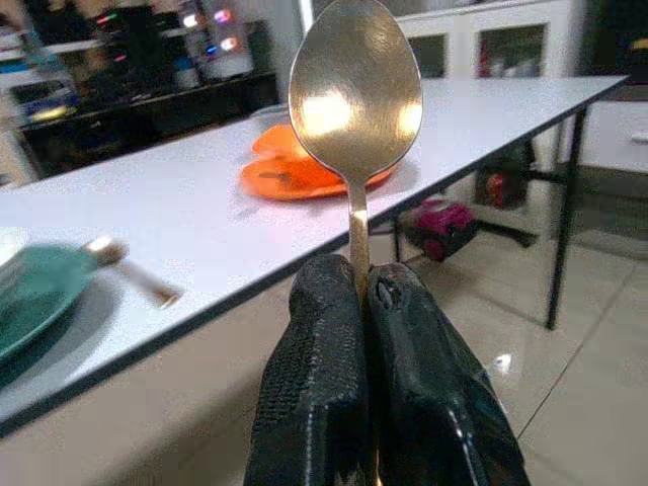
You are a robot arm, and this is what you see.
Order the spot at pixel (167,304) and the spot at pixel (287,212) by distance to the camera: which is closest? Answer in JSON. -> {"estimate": "spot at pixel (167,304)"}
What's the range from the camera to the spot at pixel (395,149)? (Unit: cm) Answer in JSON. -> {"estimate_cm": 11.9}
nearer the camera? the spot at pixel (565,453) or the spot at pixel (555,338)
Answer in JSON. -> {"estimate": "spot at pixel (565,453)"}
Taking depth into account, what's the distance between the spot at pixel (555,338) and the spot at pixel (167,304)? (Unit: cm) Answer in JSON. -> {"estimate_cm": 105.5}
